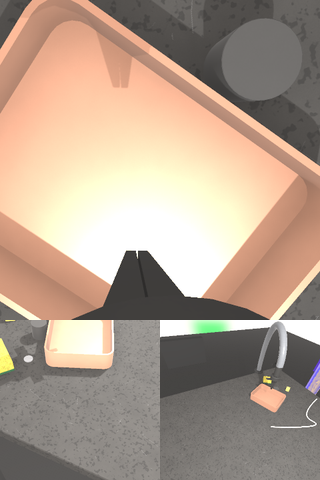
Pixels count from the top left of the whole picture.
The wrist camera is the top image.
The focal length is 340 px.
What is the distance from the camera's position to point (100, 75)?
0.231 meters

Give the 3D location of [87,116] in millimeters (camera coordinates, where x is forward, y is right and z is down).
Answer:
(234, -51, -31)

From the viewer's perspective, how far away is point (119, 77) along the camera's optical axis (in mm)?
233

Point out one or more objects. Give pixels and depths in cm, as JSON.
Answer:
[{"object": "cylinder", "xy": [254, 61], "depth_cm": 19.7}, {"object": "bin", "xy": [118, 179], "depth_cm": 24.3}]

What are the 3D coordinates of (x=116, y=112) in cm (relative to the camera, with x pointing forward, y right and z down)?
(23.6, -3.1, -3.4)

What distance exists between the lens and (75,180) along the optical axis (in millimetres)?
240

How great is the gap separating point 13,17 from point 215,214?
19.9 cm

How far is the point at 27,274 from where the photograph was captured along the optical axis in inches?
9.18

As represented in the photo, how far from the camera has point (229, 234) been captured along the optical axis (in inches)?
10.12

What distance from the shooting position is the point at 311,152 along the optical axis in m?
0.257

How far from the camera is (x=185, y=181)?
9.77 inches

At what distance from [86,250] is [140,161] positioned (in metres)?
0.078

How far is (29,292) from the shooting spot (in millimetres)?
218
